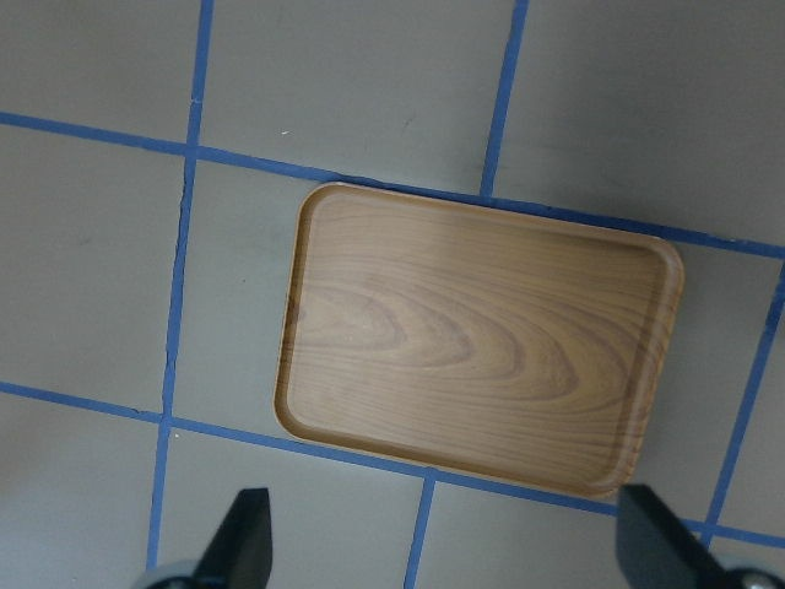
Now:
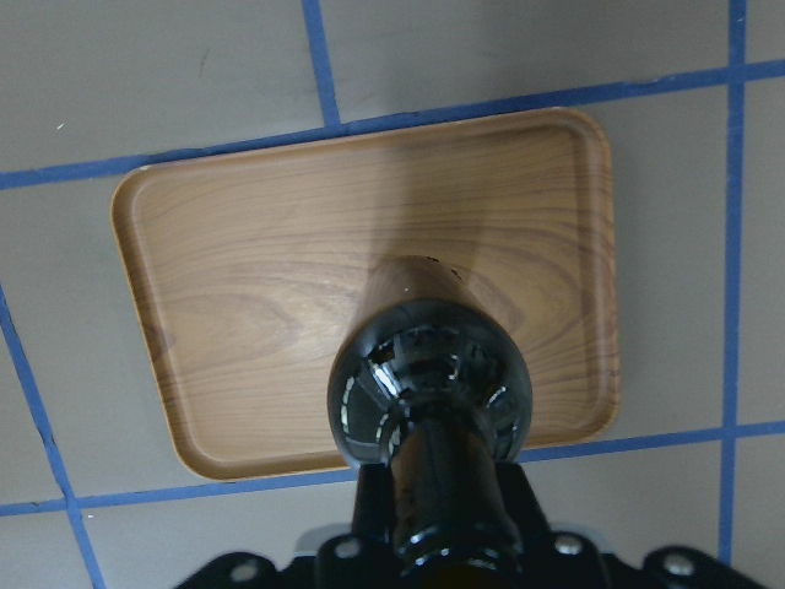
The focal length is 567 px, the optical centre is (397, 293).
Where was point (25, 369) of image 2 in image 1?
[178, 301]
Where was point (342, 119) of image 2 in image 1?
[493, 195]
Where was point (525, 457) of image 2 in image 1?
[543, 497]
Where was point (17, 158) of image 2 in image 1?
[242, 145]
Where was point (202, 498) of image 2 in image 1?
[273, 449]
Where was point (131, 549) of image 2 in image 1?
[198, 473]
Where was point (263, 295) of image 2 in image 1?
[386, 303]
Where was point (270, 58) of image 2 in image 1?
[457, 135]
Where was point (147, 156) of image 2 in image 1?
[340, 175]
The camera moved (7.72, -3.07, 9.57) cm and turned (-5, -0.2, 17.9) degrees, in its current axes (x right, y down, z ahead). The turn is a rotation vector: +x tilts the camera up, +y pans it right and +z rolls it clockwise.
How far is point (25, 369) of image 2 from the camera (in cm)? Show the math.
Same point in image 1: (178, 301)
Lens distortion: small
Without the rotation = (178, 301) rotated by (5, 0.2, -17.9) degrees = (186, 319)
Parallax in x = 186 - 25 = 161 px
Pixels from centre = 186 - 397 = -211 px
Depth = (focal length * move right - pixels from centre * move ahead) / parallax = (567 * 7.72 - (-211) * 9.57) / 161 = (4377.24 - (-2019.27)) / 161 = 6396.51 / 161 = 39.7 cm
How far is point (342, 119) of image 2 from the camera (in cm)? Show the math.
Same point in image 1: (493, 195)
Lens distortion: small
Without the rotation = (493, 195) rotated by (5, 0.2, -17.9) degrees = (454, 118)
Parallax in x = 454 - 342 = 112 px
Pixels from centre = 454 - 397 = 57 px
Depth = (focal length * move right - pixels from centre * move ahead) / parallax = (567 * 7.72 - 57 * 9.57) / 112 = (4377.24 - 545.49) / 112 = 3831.75 / 112 = 34.2 cm
